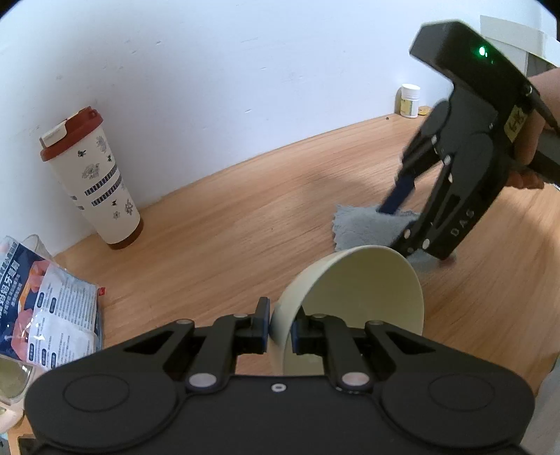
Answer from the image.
the depth at pixel (x=212, y=315) (cm)? Digits only. 23.5
whats closer to the camera pixel (x=350, y=116) or pixel (x=314, y=195) pixel (x=314, y=195)
Which is the closer of the two, pixel (x=382, y=104) or pixel (x=151, y=39)? pixel (x=151, y=39)
Is pixel (x=136, y=49) further back in the scene than pixel (x=149, y=196)? Return a boolean. false
What is the true 3D distance from pixel (x=212, y=315) to pixel (x=151, y=39) (cm)? Digits only. 33.0
Report the point-to-point distance between pixel (x=382, y=104) and pixel (x=136, y=49). Measure in cm. Digits only. 45.1
How much distance lies between pixel (x=350, y=116) and pixel (x=149, y=196), point to point (cm)? Digits only. 38.0
